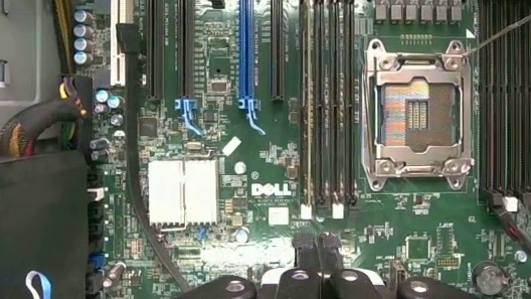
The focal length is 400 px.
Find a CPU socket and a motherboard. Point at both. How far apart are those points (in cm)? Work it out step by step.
CPU socket: at (416, 94), depth ≈ 26.9 cm
Motherboard: at (322, 97), depth ≈ 26.8 cm
Offset across the image ≈ 6.5 cm
Depth offset = 26.9 - 26.8 = 0.1 cm
Total distance = √(offset across the image² + depth offset²) = √(6.5² + 0.1²) = 6.5 cm
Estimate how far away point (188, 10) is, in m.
0.263
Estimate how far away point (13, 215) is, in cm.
17.4
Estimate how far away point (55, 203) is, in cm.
20.7
